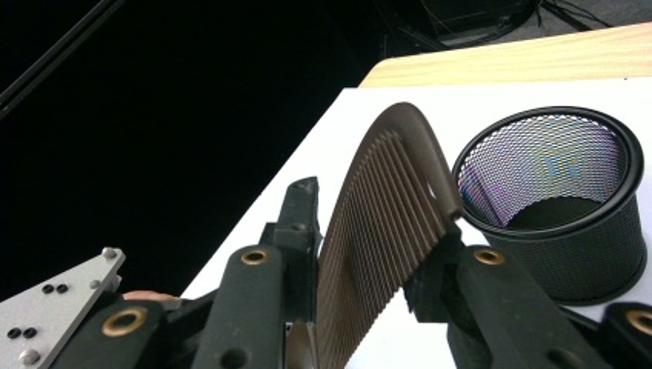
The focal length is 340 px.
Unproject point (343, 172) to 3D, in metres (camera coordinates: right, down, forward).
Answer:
(0.025, -0.015, 0.454)

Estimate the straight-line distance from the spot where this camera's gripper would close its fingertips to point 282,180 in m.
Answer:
0.44

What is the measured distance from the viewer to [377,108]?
502 millimetres

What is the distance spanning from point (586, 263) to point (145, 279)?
49.19 inches

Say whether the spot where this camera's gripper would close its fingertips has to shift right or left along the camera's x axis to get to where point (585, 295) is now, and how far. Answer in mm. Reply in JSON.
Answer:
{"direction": "right", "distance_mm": 151}

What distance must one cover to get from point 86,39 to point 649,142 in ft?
3.87

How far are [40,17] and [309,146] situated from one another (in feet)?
2.80

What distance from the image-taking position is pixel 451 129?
38.0cm

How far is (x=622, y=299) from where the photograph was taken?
0.663ft

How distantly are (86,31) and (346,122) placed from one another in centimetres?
84.4

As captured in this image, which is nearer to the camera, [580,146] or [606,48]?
[580,146]

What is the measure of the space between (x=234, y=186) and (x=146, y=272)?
0.42 metres

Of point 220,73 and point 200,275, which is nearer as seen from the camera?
point 200,275

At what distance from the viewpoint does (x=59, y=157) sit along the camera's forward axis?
0.93 meters

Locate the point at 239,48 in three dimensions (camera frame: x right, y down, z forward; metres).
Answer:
(-0.307, -0.482, 1.187)

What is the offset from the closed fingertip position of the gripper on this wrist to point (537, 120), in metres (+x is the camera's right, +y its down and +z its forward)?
(0.121, -0.045, 0.090)

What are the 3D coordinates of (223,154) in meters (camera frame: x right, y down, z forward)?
(-0.372, -0.107, 1.222)

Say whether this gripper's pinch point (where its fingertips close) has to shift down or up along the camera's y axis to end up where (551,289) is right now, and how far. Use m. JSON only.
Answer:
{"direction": "down", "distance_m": 0.060}

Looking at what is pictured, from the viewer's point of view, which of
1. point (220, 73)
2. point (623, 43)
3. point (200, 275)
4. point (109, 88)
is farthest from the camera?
point (220, 73)

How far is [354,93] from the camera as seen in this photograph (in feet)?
1.89

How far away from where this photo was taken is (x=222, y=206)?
125.2 centimetres

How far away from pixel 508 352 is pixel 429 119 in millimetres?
391

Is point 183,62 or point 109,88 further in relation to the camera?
point 183,62

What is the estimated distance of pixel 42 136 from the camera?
0.90 m

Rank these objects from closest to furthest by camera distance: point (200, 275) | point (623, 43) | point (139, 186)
point (623, 43) → point (200, 275) → point (139, 186)

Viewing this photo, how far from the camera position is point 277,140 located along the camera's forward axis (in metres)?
1.35

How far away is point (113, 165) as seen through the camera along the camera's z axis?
3.328 feet
